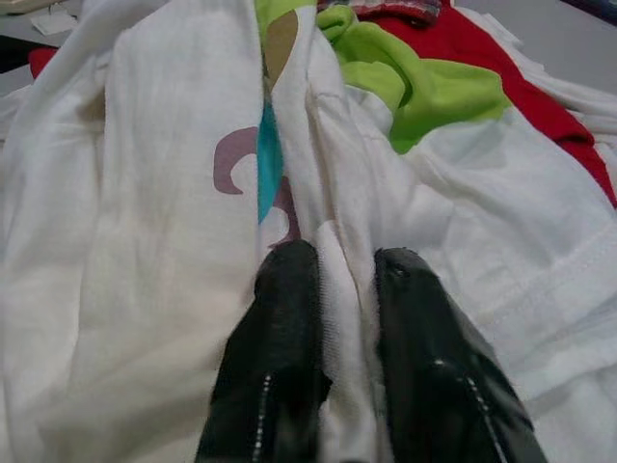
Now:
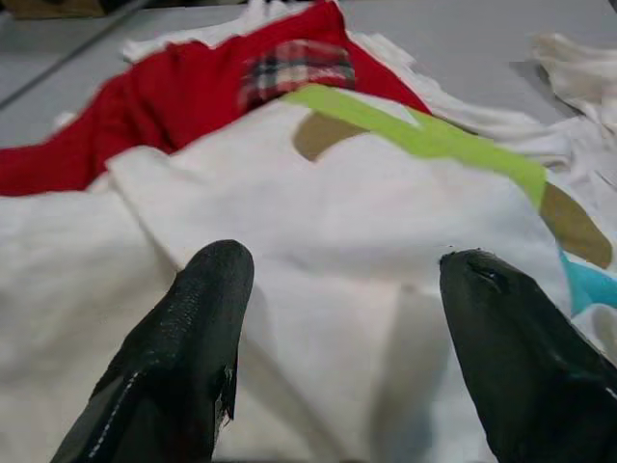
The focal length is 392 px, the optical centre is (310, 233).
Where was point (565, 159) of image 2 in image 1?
out of view
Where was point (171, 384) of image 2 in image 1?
on the gripper
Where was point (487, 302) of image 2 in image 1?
on the gripper
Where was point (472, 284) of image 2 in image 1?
on the gripper
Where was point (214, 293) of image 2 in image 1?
on the gripper
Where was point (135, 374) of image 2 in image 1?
on the gripper
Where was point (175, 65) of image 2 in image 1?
out of view
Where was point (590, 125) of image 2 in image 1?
out of view
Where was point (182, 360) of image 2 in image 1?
on the gripper
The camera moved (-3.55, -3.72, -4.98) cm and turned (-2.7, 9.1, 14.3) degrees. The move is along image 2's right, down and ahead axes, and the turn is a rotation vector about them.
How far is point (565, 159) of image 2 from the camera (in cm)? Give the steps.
Match in image 1: out of view, so can't triangulate
Depth ≈ 27.5 cm
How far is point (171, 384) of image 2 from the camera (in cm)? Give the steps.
Match in image 1: it moves with the camera, so can't triangulate
Depth ≈ 6.0 cm
